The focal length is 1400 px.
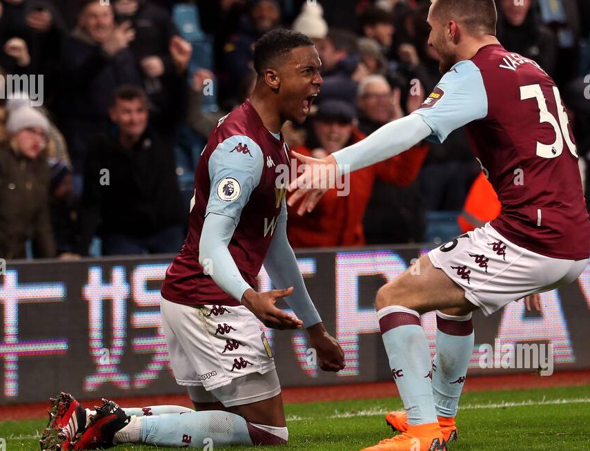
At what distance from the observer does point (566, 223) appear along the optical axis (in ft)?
21.0

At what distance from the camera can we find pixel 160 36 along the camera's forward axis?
11834 millimetres

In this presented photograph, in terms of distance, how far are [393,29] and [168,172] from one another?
3390 mm

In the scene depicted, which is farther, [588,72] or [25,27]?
[588,72]

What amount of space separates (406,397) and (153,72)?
564cm

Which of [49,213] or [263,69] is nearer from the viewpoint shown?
[263,69]

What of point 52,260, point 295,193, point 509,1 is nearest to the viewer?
point 295,193

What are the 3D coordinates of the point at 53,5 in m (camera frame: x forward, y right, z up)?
(11.93, -2.05, 1.87)

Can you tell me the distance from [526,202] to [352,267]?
4.27 m

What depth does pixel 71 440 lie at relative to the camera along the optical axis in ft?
22.6

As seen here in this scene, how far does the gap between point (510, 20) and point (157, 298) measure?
469cm

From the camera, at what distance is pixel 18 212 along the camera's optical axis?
10346 mm

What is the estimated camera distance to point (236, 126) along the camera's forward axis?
649 centimetres

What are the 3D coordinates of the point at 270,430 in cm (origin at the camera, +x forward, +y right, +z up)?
(685, -12, -100)

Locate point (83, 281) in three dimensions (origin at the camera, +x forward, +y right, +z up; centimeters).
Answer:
(988, -148, -39)

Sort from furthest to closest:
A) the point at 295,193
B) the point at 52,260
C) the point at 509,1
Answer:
the point at 509,1
the point at 52,260
the point at 295,193

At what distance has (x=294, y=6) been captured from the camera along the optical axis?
43.8 feet

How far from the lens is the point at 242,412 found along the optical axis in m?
6.80

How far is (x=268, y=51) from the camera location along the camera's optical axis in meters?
6.51

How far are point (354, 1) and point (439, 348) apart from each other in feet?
23.3

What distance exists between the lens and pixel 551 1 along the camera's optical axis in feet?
45.6

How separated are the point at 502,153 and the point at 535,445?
4.81ft

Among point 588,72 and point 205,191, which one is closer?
point 205,191
